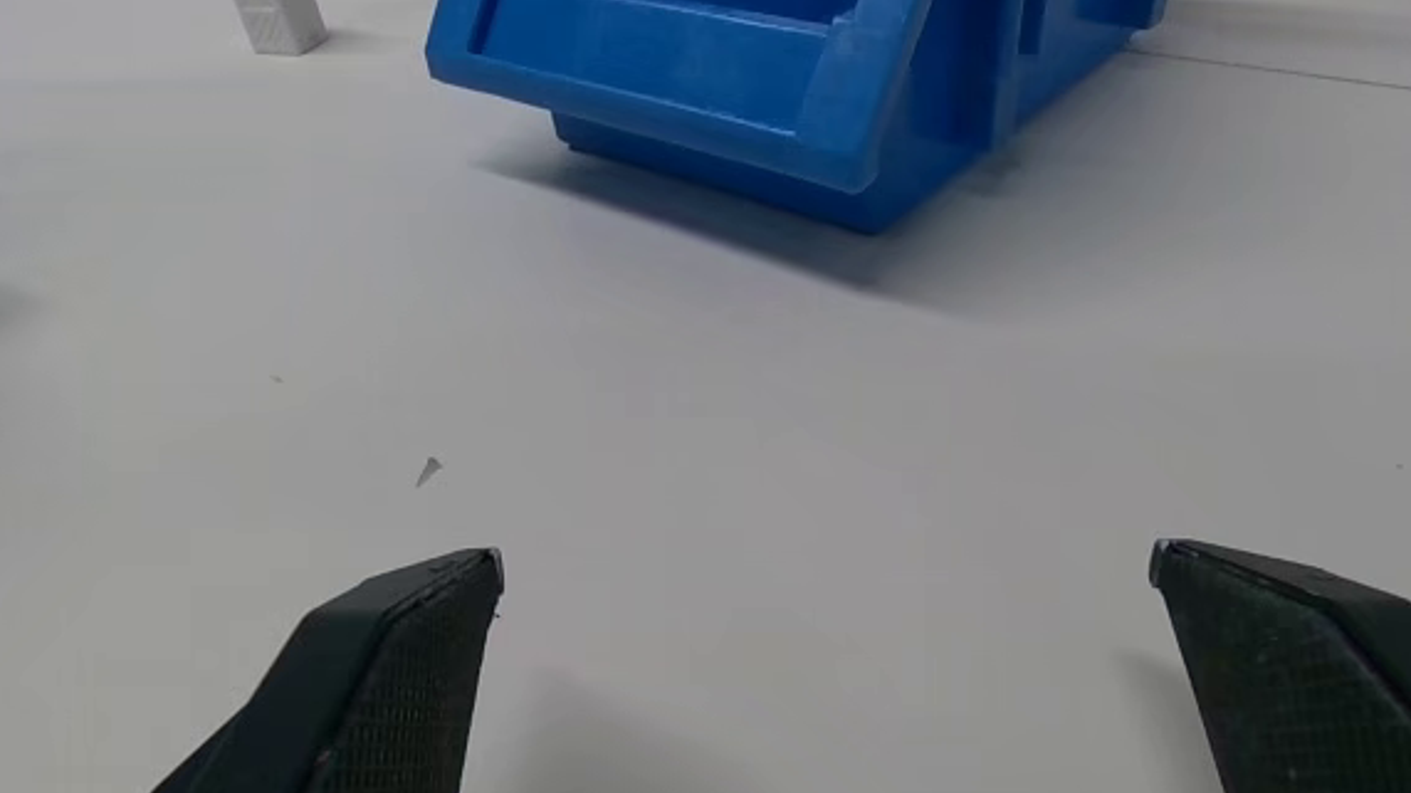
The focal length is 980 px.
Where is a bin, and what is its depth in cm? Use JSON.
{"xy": [811, 55], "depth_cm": 17.5}
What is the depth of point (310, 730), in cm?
6.4
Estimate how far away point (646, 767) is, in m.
0.12
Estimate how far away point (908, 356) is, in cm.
17.8
